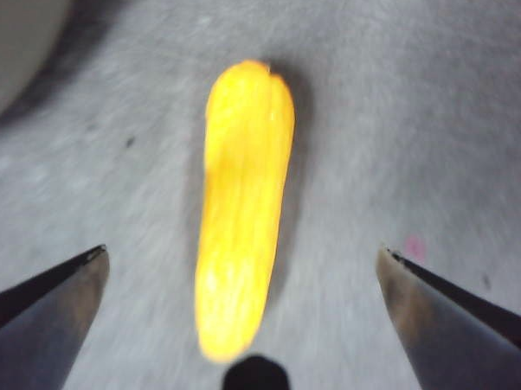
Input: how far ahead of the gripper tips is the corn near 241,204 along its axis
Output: approximately 4.2 cm
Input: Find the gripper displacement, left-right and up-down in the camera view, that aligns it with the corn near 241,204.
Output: left: 0.4 cm, up: 0.1 cm
